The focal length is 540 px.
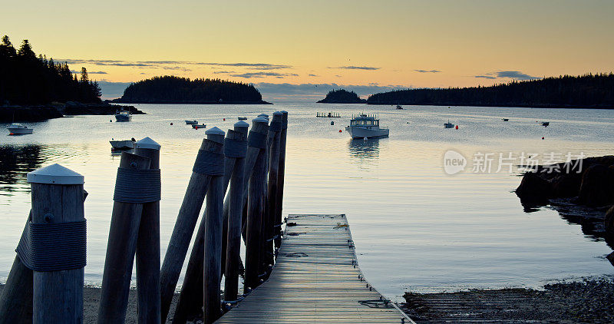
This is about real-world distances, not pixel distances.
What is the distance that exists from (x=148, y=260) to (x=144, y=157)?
1.02 m

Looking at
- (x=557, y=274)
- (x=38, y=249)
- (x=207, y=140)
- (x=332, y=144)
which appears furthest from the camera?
(x=332, y=144)

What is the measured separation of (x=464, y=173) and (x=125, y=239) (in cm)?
3705

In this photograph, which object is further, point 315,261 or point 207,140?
point 315,261

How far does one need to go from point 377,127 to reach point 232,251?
7007 centimetres

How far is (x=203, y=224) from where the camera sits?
287 inches

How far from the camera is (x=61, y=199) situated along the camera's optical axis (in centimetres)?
319

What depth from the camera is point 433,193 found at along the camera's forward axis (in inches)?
1125

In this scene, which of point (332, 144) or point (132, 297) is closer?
point (132, 297)

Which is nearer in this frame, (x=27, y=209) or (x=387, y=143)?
(x=27, y=209)

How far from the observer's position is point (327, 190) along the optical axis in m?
29.0

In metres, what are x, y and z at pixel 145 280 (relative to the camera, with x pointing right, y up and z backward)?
(-1.50, -1.10, -5.00)

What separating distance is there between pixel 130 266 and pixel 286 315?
3468 millimetres

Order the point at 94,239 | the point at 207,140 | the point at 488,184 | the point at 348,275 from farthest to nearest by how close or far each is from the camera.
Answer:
1. the point at 488,184
2. the point at 94,239
3. the point at 348,275
4. the point at 207,140

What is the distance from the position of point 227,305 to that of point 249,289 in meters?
2.11

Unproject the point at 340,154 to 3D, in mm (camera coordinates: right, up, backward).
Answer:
(3225, 704, -51844)

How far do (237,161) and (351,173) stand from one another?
97.4 feet

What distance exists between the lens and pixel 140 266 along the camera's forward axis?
15.9 feet

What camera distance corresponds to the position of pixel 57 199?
3.18 metres

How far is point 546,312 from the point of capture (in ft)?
34.7

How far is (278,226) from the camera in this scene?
15.1m

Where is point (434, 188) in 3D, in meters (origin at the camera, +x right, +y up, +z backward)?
(7.27, -1.51, -30.53)

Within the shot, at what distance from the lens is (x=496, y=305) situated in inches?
431
